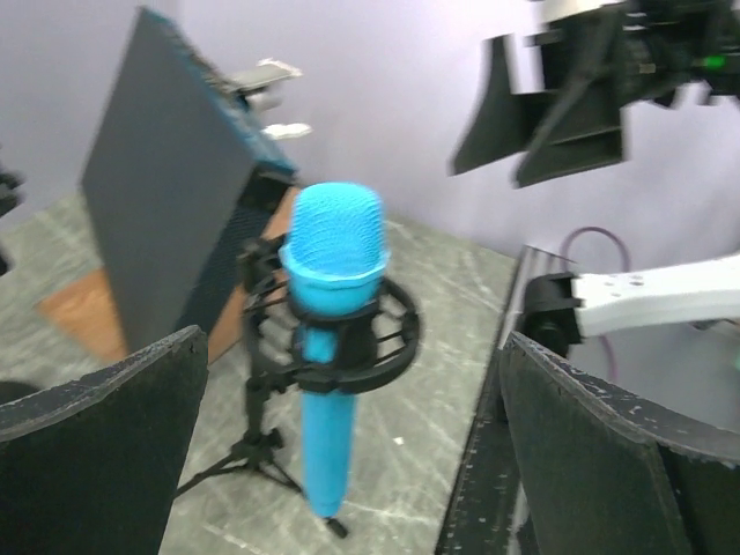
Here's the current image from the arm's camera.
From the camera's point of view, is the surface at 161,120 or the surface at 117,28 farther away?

The surface at 117,28

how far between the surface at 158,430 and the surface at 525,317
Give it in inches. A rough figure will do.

21 inches

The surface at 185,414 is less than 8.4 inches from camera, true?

Yes

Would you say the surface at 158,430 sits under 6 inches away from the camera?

Yes

